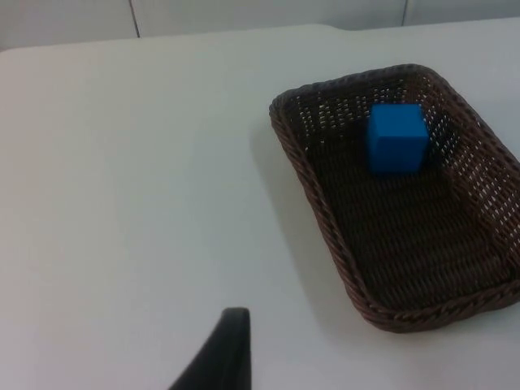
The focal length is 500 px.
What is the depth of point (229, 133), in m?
0.594
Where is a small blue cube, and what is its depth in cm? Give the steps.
Pixel: (398, 133)
Opposite edges: (398, 104), (398, 172)
Size in the image = 172 - 104 = 68 px
Actual size ~ 7.0 cm
Distance from the camera = focal length * actual size / size in the image = 500 * 7.0 / 68 = 51.5 cm
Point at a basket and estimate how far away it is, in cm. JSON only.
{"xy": [423, 244], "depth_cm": 47.1}
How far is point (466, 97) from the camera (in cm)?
63.1
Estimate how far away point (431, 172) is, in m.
0.530
